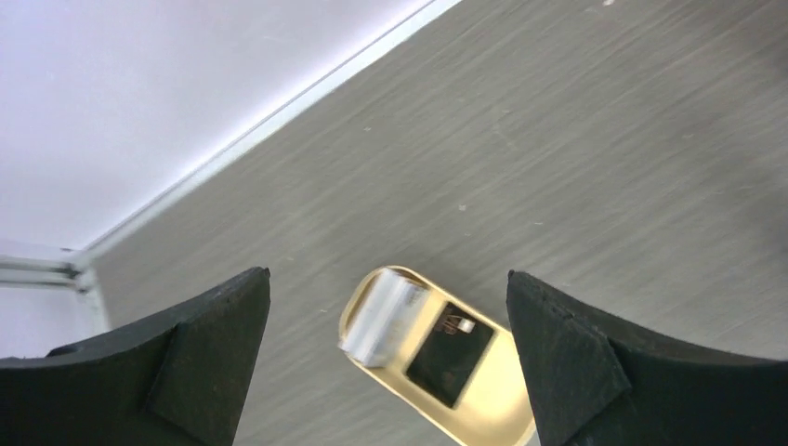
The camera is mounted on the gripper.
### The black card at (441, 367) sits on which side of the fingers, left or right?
Confirmed: right.

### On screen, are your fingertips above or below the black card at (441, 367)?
In the image, the fingertips are above the black card at (441, 367).

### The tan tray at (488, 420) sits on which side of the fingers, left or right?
Confirmed: right.

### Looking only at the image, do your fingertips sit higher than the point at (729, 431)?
Yes.

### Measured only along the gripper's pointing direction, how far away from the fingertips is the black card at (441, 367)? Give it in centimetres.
Estimated 6.1 cm.

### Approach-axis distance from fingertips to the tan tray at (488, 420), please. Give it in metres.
0.016 m in the pointing direction.

